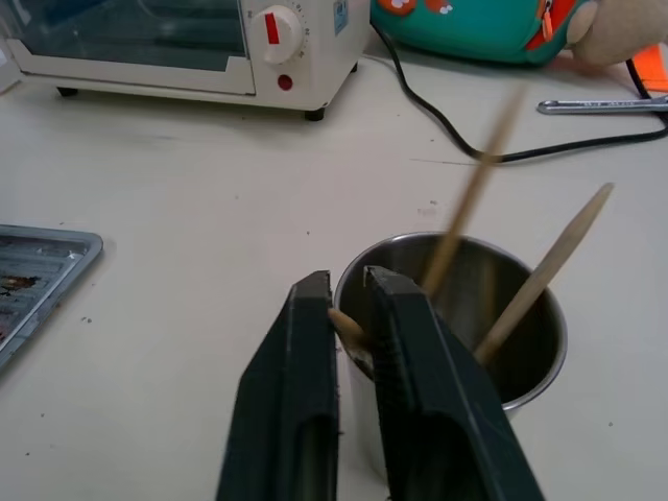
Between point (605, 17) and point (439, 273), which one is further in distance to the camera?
point (605, 17)

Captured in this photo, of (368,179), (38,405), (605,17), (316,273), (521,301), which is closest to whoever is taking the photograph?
(316,273)

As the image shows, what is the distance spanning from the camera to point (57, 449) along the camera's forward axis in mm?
179

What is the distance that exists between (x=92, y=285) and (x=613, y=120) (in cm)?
44.5

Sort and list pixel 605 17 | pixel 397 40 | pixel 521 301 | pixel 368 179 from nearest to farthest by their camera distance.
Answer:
pixel 521 301 → pixel 368 179 → pixel 605 17 → pixel 397 40

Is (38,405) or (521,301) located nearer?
(521,301)

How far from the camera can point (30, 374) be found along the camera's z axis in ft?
0.675

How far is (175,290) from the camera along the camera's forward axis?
249 mm

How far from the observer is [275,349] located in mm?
71

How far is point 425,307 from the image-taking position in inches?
2.96

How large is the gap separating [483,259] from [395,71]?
391mm

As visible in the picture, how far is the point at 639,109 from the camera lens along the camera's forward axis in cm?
37.5

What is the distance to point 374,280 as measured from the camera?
0.301ft

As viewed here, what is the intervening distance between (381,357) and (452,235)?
3.22 inches

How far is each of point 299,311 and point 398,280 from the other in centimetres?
2.4

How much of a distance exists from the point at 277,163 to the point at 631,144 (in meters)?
0.297

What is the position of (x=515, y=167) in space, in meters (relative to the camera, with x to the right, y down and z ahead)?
(0.147, -0.065, 0.322)

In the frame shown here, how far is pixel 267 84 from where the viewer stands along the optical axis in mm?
351

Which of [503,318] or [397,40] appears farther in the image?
[397,40]

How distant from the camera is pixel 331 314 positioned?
79 millimetres

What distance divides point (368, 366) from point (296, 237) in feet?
0.622

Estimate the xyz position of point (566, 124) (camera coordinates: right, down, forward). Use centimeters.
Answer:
(21.5, -11.4, 36.8)

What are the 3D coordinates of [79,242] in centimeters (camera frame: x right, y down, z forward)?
(-16.1, -0.5, 26.6)
